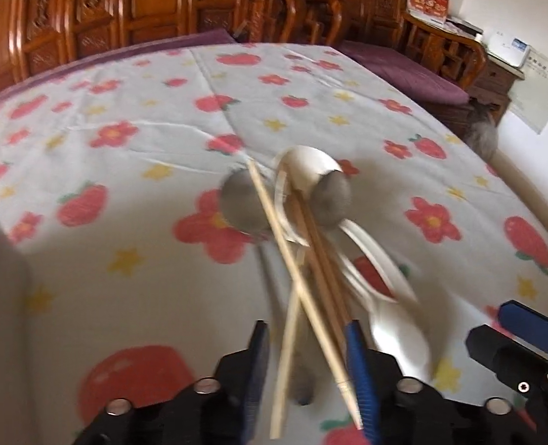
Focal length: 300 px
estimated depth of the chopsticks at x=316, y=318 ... 15.5 centimetres
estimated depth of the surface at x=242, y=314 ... 16.9 centimetres
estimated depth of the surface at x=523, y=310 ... 11.7 centimetres
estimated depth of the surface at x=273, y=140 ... 29.5 centimetres
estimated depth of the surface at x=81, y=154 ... 26.1 centimetres
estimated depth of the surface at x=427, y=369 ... 14.0 centimetres
